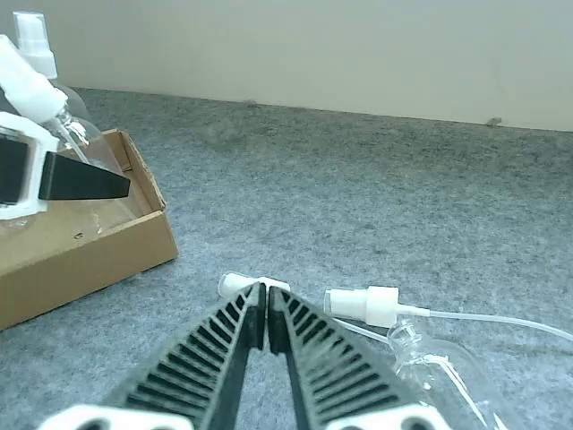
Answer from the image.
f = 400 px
Query: Depth to the point at (400,332), please. Reply in plain English.
Result: I'd estimate 22.8 centimetres.
Query: Depth to the point at (287,21), please. Reply in plain English.
Result: I'd estimate 41.3 centimetres.
Query: Depth to the point at (239,260), please. Reply in plain English.
Result: I'd estimate 28.0 centimetres.
Query: Depth to the point at (80,93), please. Reply in plain English.
Result: I'd estimate 54.7 centimetres.
Query: Depth to the point at (182,400), please. Reply in plain English.
Result: I'd estimate 8.0 centimetres.
Query: Depth to the point at (509,297), please. Reply in plain English.
Result: I'd estimate 24.1 centimetres.
Query: Estimate how far the point at (400,332) lies from the point at (509,297) in the physical scene. Reply in plain English.
Result: Roughly 7.2 centimetres.
Query: Depth to the point at (504,402), please. Reply in plain English.
Result: Depth: 19.4 centimetres.
